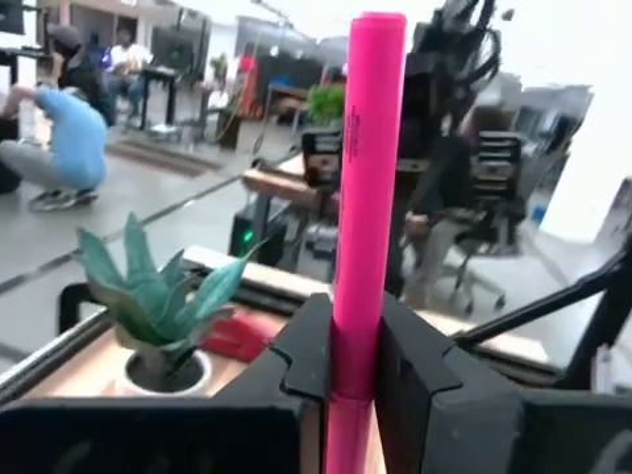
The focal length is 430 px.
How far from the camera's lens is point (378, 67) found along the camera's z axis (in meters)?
0.07

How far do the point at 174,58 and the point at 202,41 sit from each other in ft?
1.42

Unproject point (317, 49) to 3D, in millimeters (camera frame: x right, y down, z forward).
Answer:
(23, -2280, 5186)

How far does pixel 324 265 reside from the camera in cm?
285.2

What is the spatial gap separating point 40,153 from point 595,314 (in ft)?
12.52

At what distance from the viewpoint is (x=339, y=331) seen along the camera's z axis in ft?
0.29

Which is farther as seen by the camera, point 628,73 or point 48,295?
point 628,73

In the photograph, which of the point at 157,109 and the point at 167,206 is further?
the point at 157,109

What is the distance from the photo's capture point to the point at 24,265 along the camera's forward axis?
2430 mm

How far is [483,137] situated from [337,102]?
1689mm

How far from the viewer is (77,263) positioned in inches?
101.45

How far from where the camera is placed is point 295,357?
0.07 metres

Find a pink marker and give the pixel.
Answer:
(360,186)

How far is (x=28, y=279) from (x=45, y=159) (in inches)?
56.46

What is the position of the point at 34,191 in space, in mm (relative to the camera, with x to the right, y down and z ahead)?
(-2368, -382, 3548)

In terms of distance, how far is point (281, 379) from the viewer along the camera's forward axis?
0.206 ft

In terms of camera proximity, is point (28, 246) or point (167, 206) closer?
point (28, 246)

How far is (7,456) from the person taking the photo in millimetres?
36
